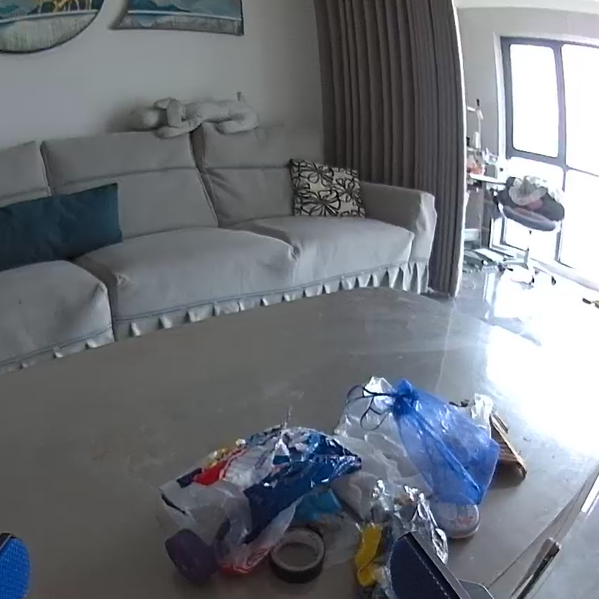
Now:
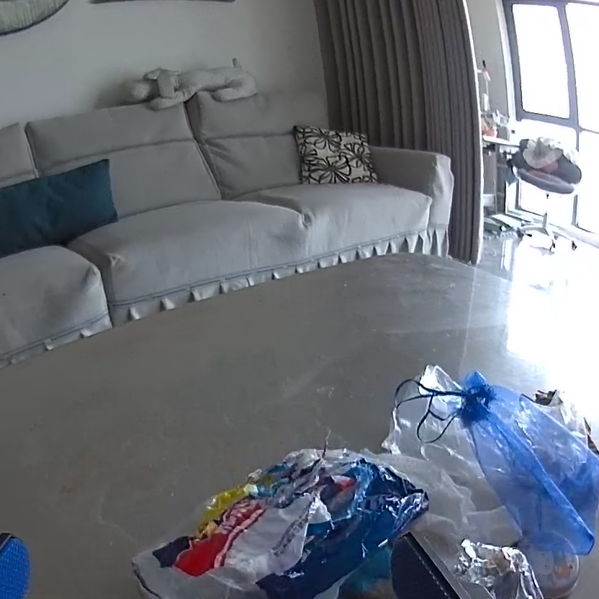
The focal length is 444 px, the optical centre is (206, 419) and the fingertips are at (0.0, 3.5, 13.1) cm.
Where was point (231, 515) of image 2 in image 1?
[228, 453]
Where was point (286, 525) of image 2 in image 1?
[262, 452]
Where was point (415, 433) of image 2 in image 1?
[359, 424]
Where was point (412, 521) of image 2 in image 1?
[347, 473]
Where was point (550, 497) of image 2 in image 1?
[454, 469]
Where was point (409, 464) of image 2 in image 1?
[352, 442]
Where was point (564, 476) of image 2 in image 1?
[471, 457]
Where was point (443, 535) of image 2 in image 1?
[368, 485]
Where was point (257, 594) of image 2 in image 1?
[243, 501]
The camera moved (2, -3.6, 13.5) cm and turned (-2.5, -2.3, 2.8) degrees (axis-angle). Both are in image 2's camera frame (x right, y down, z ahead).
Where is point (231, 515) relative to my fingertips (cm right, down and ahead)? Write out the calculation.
Match in image 1: (228, 453)
Lens distortion: small
Corrected for the turn = (228, 453) rotated by (2.5, 2.3, -2.8) degrees = (247, 432)
Parallax in y = 432 - 515 = -83 px
Pixels from centre = 432 - 419 = 13 px
Depth = (focal length * move down - pixels from centre * move ahead) / parallax = (444 * (-3.6) - 13 * 13.5) / (-83) = (-1598.4 - 175.5) / (-83) = -1773.9 / (-83) = 21.4 cm
Right of the camera = (x - centre x) * depth / focal length = (231 - 206) * 21.4 / 444 = 1.2 cm
Down from the camera = (y - centre y) * depth / focal length = (515 - 419) * 21.4 / 444 = 4.6 cm
From the fingertips = (right, down, depth) - fingertips = (1.2, 4.6, 21.4) - (0.0, 3.5, 13.1) = (1.2, 1.1, 8.3) cm
Between the fingers? no
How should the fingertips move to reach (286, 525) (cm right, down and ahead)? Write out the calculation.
Match in image 1: (262, 452)
Lens distortion: small
Corrected for the turn = (262, 452) rotated by (2.5, 2.3, -2.8) degrees = (281, 429)
Parallax in y = 429 - 525 = -96 px
Pixels from centre = 429 - 419 = 10 px
Depth = (focal length * move down - pixels from centre * move ahead) / parallax = (444 * (-3.6) - 10 * 13.5) / (-96) = (-1598.4 - 135) / (-96) = -1733.4 / (-96) = 18.1 cm
Right of the camera = (x - centre x) * depth / focal length = (286 - 206) * 18.1 / 444 = 3.3 cm
Down from the camera = (y - centre y) * depth / focal length = (525 - 419) * 18.1 / 444 = 4.3 cm
From the fingertips = (right, down, depth) - fingertips = (3.3, 4.3, 18.1) - (0.0, 3.5, 13.1) = (3.3, 0.8, 5.0) cm
Between the fingers? no
